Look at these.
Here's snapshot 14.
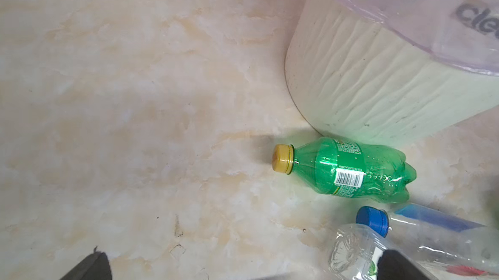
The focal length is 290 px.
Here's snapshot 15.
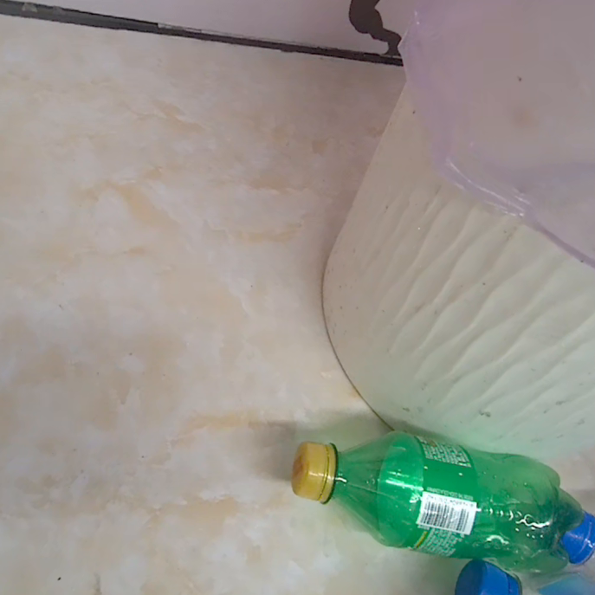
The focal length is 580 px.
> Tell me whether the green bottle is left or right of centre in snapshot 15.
right
